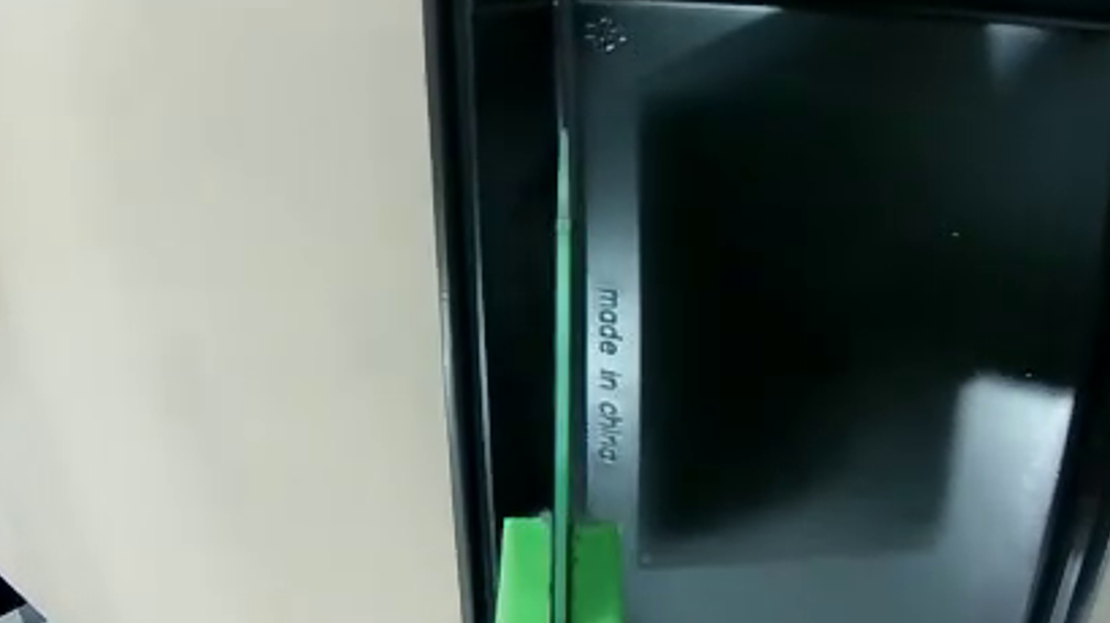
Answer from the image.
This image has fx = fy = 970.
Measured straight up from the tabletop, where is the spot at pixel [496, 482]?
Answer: roughly 1.1 inches
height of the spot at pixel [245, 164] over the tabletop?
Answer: roughly 0.0 inches
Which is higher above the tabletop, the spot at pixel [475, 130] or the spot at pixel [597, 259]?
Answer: the spot at pixel [475, 130]
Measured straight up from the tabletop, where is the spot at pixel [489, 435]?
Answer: roughly 1.1 inches
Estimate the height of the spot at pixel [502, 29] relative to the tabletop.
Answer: roughly 0.8 inches
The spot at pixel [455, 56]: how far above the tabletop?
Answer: roughly 1.2 inches
